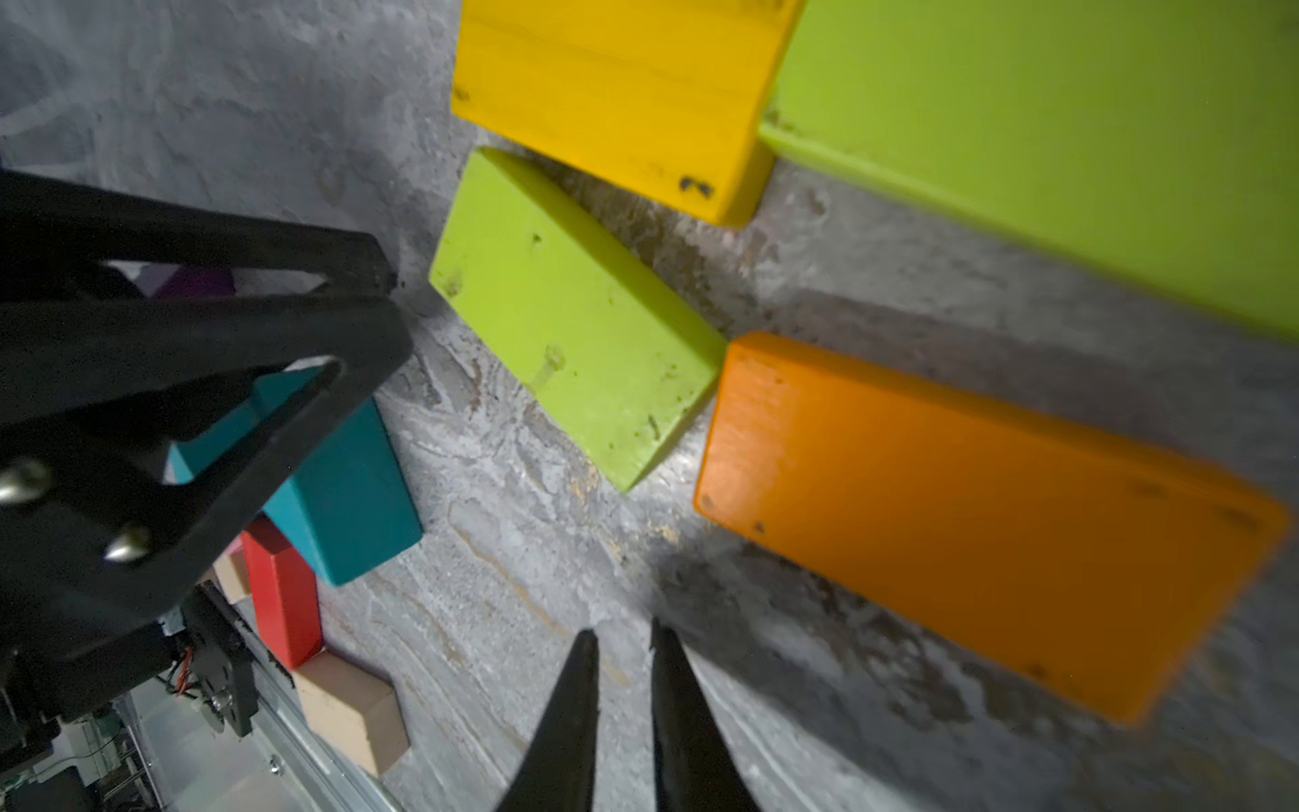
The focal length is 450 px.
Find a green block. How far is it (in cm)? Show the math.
Pixel: (569, 316)
Endpoints: (452, 207), (686, 428)
Apparent size = √((686 − 452)² + (428 − 207)²) = 322 px
Physical size ≈ 6.1 cm
Depth = focal length × physical size ÷ apparent size = 450 × 6.1 ÷ 322 = 8.5 cm
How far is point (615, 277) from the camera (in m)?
0.075
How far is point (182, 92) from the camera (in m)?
0.164
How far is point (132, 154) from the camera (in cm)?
19.8
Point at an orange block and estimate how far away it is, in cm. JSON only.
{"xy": [985, 520], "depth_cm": 5.7}
